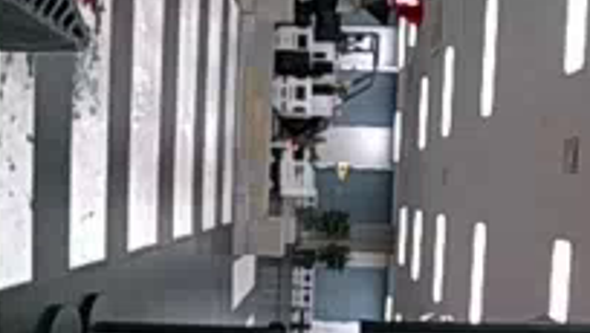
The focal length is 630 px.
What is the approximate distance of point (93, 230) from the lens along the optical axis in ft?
9.171

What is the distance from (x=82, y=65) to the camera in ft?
8.725

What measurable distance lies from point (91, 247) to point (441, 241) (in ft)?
20.834

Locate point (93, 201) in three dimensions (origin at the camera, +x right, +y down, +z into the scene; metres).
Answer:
(-0.887, 0.158, 2.795)

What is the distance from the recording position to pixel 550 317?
4259mm

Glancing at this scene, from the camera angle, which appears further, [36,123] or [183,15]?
[183,15]

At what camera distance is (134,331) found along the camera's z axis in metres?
2.685

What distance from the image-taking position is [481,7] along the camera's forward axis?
22.295 ft

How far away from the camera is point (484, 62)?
6524mm

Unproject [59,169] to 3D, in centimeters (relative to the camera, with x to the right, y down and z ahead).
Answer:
(-90.5, 1.6, 244.6)

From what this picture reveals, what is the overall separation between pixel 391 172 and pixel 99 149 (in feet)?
32.313

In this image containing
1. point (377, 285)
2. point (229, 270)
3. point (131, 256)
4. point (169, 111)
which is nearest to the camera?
point (131, 256)

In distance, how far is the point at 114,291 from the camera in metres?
3.047

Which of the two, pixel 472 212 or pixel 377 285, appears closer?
pixel 472 212

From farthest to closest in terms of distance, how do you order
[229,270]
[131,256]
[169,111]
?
[229,270] > [169,111] > [131,256]

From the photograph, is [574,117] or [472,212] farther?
[472,212]

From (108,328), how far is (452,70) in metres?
6.606

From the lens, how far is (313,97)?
9.309m

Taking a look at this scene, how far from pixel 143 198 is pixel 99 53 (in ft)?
3.043

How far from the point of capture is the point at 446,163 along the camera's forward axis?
8236mm

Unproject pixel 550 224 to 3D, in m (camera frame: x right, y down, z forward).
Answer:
(1.835, 0.416, 4.404)

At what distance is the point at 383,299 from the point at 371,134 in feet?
10.727

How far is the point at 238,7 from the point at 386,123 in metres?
6.305
